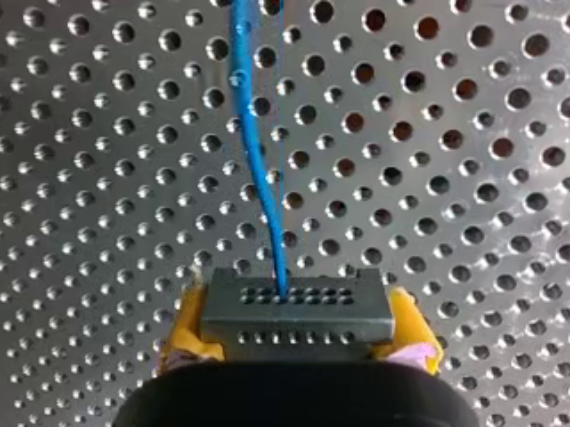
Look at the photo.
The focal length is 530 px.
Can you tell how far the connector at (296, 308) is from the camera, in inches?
4.6 inches
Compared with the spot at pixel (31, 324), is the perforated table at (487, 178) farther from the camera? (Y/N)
N
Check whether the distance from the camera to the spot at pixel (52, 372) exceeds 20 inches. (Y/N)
N
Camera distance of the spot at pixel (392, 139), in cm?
22.4 centimetres
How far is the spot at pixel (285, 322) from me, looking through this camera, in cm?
11.3 centimetres
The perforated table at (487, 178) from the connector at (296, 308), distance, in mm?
139 millimetres
